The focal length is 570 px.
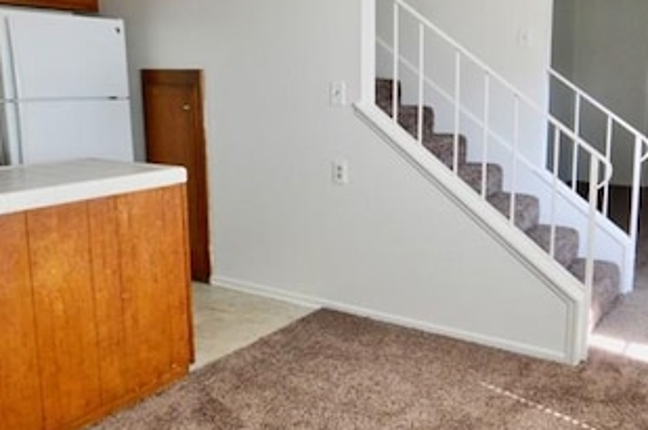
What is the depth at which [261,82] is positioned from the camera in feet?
10.7

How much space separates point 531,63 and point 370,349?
1936mm

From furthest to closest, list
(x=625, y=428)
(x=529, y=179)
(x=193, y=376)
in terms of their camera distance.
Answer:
(x=529, y=179) > (x=193, y=376) > (x=625, y=428)

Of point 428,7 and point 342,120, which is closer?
point 342,120

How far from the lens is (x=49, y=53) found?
3.43 metres

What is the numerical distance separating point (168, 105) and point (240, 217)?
846 mm

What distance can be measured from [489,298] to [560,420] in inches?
27.8

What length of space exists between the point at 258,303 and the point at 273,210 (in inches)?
21.2

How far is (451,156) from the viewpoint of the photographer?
3.20m

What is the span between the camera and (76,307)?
2.26 metres

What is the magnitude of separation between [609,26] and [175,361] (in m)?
5.95

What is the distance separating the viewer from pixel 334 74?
2.97 meters

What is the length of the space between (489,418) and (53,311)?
1.58 metres

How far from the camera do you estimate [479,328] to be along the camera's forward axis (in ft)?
9.06

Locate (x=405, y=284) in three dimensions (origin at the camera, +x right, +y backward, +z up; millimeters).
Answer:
(444, -2976, -349)

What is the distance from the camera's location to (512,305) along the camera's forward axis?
2.62m

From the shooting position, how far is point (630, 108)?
6.10 meters

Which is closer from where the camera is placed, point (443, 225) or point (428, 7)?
point (443, 225)

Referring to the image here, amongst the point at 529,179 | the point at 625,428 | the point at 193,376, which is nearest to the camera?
the point at 625,428

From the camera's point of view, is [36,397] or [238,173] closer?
[36,397]

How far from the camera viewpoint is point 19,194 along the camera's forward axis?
79.8 inches

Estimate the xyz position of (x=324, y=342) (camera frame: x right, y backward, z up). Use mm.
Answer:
(32, -2907, -607)

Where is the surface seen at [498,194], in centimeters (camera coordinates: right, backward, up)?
(104, -326, 13)
